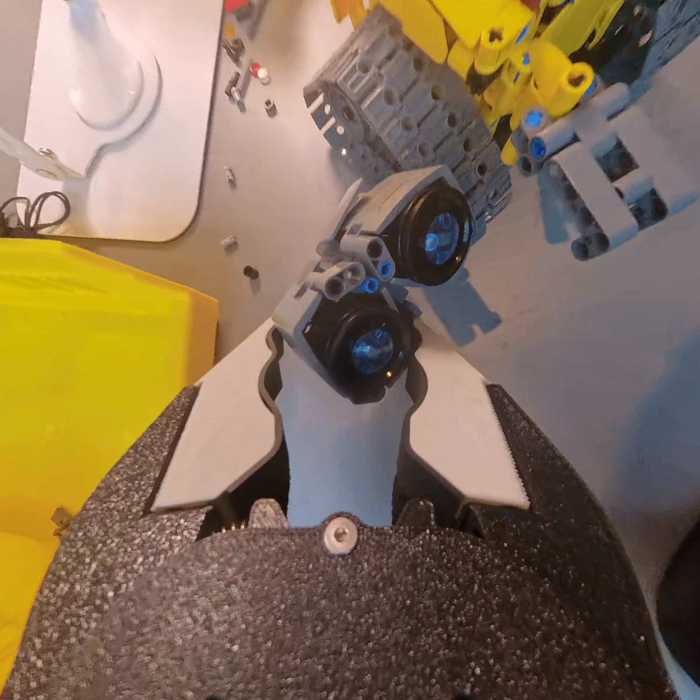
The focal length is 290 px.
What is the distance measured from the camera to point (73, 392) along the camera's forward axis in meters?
0.228

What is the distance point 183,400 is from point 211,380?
1.0 centimetres

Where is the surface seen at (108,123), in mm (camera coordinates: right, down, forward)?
(-181, -169, 220)

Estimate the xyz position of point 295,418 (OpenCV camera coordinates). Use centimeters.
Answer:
(-3.6, 4.6, 19.7)

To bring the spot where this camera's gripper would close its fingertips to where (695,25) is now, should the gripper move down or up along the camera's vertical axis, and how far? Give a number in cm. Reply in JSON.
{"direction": "up", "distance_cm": 13.1}

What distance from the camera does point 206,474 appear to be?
0.217 ft

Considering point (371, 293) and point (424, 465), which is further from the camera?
point (371, 293)

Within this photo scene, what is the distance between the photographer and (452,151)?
12.9 cm

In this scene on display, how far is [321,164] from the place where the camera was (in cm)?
19.9

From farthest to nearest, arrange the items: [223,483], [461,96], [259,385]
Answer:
1. [461,96]
2. [259,385]
3. [223,483]

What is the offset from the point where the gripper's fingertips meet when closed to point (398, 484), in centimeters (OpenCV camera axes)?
(3.0, 9.7, 2.7)

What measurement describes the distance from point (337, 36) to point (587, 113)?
204mm

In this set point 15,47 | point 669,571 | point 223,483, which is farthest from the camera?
point 15,47

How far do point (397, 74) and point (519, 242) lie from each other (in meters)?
0.110

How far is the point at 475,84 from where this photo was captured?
9.7cm

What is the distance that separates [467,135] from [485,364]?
0.383 ft

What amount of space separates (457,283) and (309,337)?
0.404ft

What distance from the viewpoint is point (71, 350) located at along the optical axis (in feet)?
0.753

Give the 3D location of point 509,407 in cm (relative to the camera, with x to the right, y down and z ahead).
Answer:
(4.6, 1.6, 8.5)

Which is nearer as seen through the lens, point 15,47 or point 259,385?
point 259,385

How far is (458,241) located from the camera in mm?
99

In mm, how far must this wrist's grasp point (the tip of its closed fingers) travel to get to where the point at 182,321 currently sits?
90

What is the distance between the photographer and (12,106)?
0.250 metres

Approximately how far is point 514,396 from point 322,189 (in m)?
0.180

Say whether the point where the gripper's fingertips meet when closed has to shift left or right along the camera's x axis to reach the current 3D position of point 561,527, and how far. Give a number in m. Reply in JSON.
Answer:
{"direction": "right", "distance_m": 0.041}

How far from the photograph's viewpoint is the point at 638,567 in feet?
0.514
